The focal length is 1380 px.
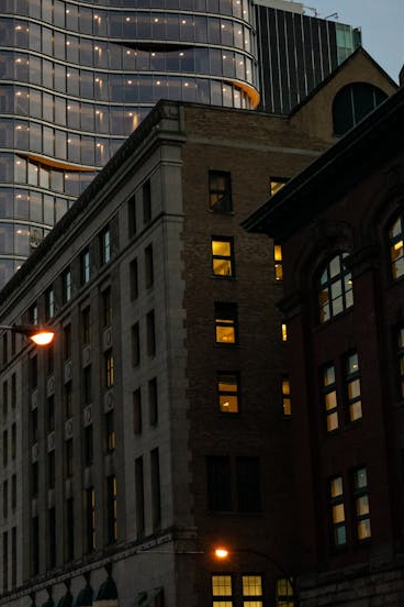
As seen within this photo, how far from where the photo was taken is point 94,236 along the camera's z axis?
7418 cm

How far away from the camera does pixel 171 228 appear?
6351cm

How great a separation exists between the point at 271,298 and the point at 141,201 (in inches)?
320

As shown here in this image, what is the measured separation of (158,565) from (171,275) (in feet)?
42.3

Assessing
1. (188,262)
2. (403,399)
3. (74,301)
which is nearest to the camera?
(403,399)

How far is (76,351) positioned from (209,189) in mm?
15386

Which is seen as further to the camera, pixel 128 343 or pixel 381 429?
pixel 128 343

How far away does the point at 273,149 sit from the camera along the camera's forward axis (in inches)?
2620

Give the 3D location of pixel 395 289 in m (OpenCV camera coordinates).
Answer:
(6.80, -0.48, 48.65)

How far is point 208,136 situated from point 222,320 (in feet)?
29.0

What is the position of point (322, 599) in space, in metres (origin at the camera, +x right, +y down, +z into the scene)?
(4.51, 11.11, 52.38)

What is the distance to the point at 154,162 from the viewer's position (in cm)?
6507

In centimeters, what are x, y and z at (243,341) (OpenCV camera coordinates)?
(189, 173, 6360)

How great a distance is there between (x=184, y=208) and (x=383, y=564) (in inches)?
872

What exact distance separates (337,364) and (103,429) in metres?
21.0

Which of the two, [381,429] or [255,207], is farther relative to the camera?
[255,207]

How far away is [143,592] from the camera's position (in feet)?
204

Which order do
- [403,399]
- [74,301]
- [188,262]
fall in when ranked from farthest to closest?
[74,301], [188,262], [403,399]

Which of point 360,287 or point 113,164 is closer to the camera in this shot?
point 360,287

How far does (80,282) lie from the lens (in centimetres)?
7655

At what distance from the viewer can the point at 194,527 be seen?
60131 millimetres

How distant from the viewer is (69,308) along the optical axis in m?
77.5

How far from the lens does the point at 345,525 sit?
5165 cm
